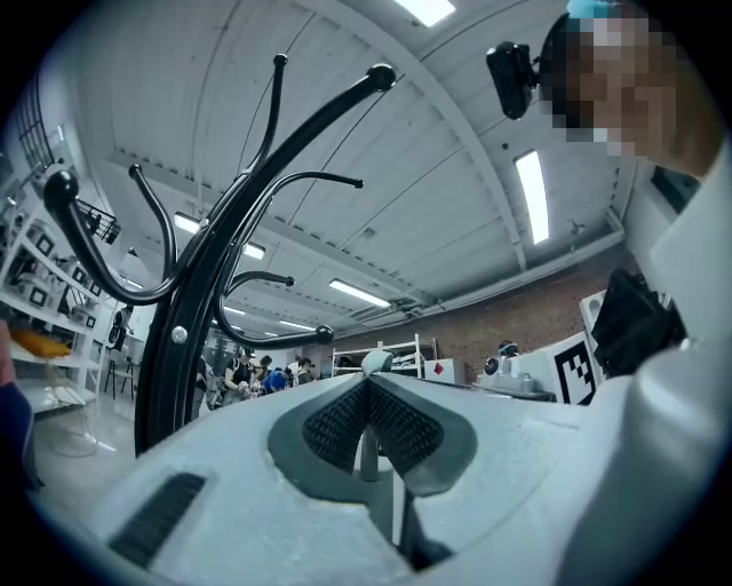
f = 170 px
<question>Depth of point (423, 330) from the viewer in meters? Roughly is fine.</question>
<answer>3.6 m.</answer>
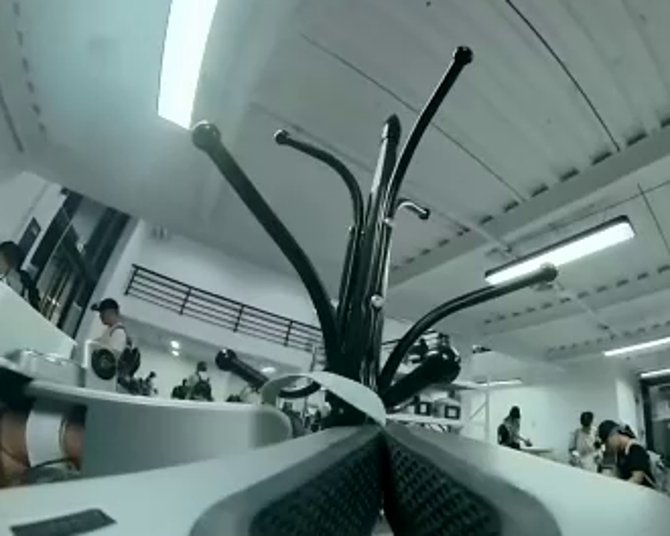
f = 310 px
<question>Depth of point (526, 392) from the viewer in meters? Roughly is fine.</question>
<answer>4.2 m.</answer>
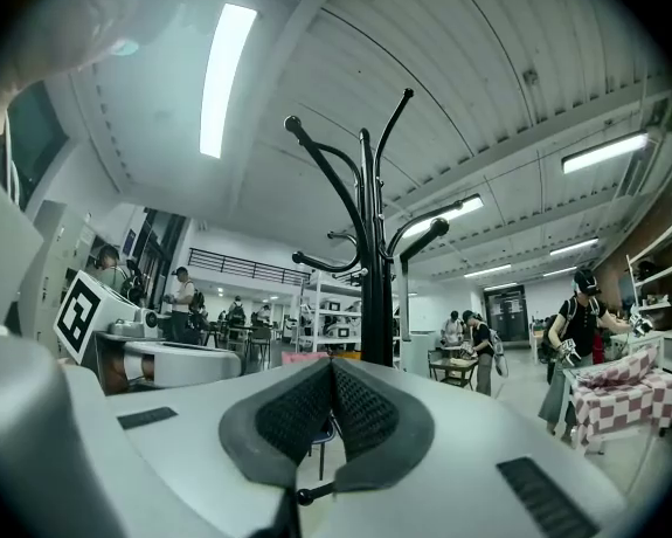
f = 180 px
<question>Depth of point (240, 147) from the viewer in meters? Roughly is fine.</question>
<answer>1.3 m.</answer>
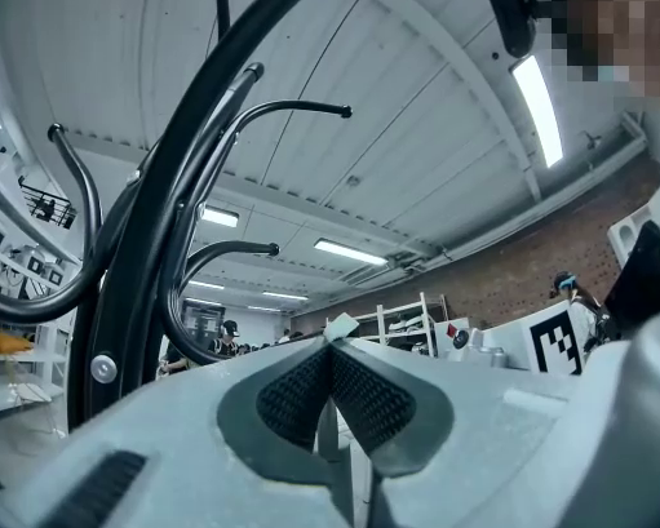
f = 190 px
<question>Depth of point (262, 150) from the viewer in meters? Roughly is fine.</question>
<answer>1.6 m.</answer>
